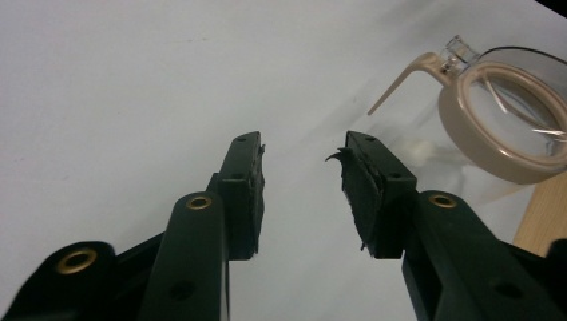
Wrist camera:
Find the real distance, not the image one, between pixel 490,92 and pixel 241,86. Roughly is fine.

Just about 18 cm.

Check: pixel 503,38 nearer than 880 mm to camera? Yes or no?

yes

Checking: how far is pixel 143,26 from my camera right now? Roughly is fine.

It's roughly 27 cm from the lens.

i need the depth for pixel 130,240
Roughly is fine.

Close to 18 cm.

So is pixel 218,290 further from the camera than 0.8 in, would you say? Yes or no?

yes

